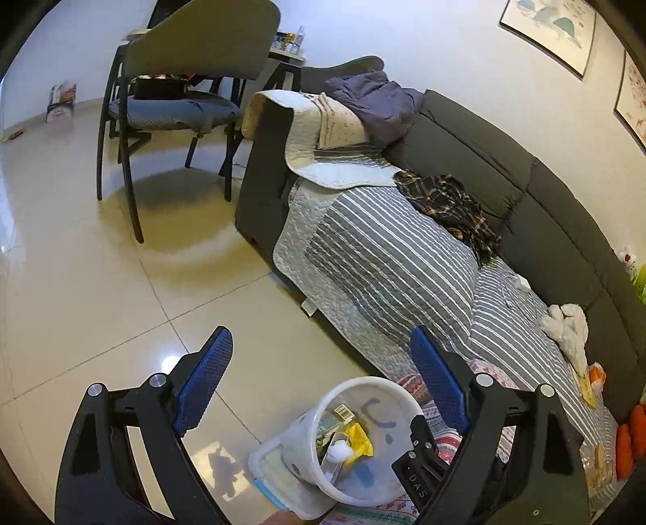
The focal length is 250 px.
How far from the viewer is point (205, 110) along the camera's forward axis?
0.590 meters

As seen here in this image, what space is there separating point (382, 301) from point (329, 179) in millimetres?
314

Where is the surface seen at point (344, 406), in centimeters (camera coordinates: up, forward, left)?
(-24.9, 38.7, -3.7)

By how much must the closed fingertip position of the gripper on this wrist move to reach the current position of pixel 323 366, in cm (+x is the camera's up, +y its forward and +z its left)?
(-24.7, 52.4, -0.1)

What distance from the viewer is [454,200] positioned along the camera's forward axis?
70.7 cm

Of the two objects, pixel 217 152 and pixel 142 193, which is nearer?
pixel 142 193

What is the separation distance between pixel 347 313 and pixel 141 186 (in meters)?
1.054

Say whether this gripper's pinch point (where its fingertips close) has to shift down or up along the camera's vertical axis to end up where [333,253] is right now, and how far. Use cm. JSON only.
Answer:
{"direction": "up", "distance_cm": 6.2}

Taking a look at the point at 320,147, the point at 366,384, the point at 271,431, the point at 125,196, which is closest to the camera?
the point at 366,384

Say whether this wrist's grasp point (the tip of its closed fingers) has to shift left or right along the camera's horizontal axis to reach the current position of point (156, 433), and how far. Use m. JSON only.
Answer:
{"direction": "left", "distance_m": 0.048}

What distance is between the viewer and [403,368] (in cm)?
57.0

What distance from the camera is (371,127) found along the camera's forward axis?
2.394 feet

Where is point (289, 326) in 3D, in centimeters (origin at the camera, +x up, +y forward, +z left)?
(-18.0, 70.8, 9.8)

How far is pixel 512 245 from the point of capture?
2.447 ft

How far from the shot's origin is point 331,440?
1.043 feet

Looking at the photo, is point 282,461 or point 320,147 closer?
point 282,461

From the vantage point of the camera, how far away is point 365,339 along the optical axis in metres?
0.622

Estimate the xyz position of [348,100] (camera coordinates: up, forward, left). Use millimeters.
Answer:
(534, 685, -83)

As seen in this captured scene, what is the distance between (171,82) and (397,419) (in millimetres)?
1071

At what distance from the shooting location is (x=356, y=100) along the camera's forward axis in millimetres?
711

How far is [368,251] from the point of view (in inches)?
21.57

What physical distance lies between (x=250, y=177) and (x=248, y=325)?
45.9 cm

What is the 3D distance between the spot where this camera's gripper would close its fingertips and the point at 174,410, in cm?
8.6

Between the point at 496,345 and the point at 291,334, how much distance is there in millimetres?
537

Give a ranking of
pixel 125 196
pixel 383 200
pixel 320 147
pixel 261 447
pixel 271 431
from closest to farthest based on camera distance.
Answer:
1. pixel 261 447
2. pixel 271 431
3. pixel 383 200
4. pixel 320 147
5. pixel 125 196

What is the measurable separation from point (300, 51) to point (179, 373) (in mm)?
1936

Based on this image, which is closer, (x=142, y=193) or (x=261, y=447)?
(x=261, y=447)
